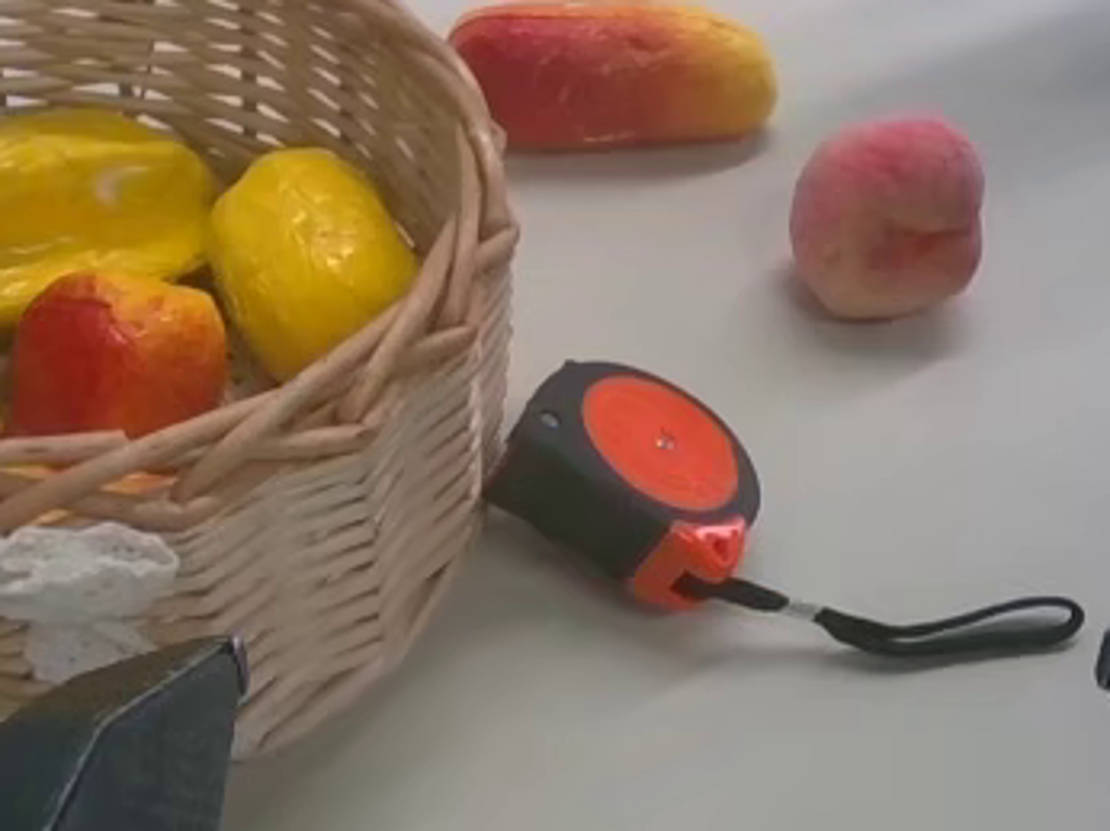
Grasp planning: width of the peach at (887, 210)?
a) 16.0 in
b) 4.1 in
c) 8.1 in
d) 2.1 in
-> d) 2.1 in
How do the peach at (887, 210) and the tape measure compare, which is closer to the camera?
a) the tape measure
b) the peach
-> a) the tape measure
